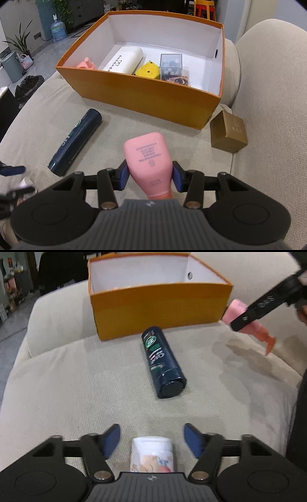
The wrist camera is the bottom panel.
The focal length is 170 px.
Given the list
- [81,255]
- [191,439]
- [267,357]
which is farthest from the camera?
[81,255]

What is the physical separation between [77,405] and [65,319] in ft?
0.925

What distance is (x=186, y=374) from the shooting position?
0.251 metres

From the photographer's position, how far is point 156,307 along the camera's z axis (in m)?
0.287

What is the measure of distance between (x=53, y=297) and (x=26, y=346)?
0.189 metres

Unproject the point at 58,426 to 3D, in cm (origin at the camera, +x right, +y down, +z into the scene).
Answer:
(-12.7, 6.5, 18.9)

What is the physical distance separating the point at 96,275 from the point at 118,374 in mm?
308

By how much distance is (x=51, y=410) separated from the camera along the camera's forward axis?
0.682ft

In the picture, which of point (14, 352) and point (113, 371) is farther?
point (14, 352)

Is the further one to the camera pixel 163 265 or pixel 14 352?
pixel 14 352

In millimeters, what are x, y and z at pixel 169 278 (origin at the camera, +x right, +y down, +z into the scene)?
(49, -305, 448)

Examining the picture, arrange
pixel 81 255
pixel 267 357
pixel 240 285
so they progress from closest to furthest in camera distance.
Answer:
pixel 267 357
pixel 240 285
pixel 81 255

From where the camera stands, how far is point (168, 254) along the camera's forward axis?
376 millimetres

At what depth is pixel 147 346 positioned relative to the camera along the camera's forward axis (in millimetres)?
262

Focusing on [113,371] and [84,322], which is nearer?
[113,371]

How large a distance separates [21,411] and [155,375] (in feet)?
0.747

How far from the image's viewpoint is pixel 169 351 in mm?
241

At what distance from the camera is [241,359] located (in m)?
0.280

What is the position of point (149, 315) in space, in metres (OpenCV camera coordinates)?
(-0.007, -0.115, 0.299)

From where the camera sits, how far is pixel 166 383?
7.96 inches

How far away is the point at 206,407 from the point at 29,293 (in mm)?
6013

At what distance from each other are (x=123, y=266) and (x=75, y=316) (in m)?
0.187

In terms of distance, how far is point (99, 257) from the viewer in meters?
0.327
